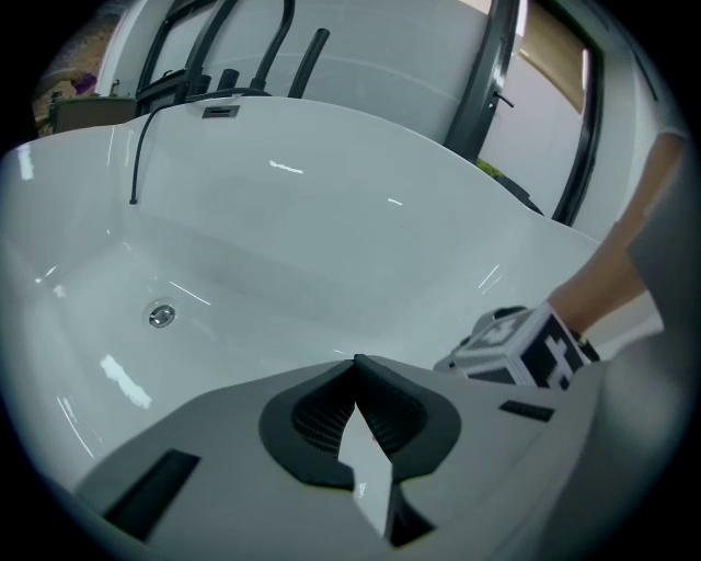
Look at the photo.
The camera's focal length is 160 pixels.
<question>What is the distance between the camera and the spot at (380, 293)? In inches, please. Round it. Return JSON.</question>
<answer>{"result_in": 13}</answer>
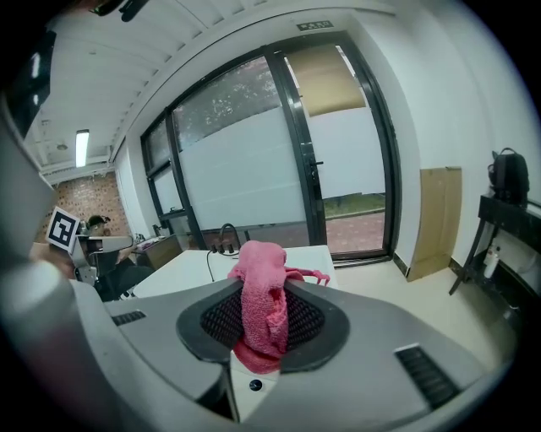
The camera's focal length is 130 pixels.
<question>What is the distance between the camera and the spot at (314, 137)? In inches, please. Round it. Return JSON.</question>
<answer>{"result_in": 41}</answer>
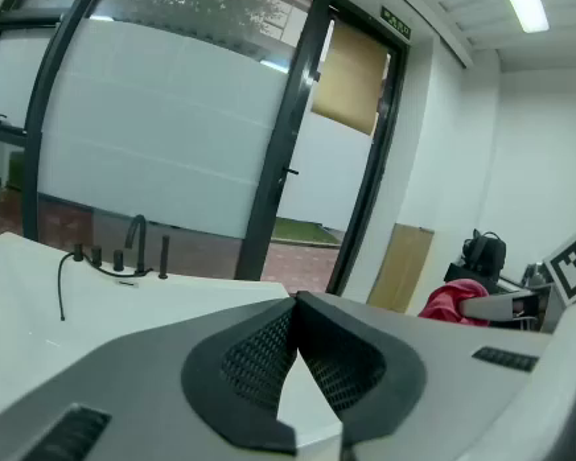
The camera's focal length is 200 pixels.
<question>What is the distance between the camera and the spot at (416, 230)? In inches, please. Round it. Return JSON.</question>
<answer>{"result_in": 60}</answer>
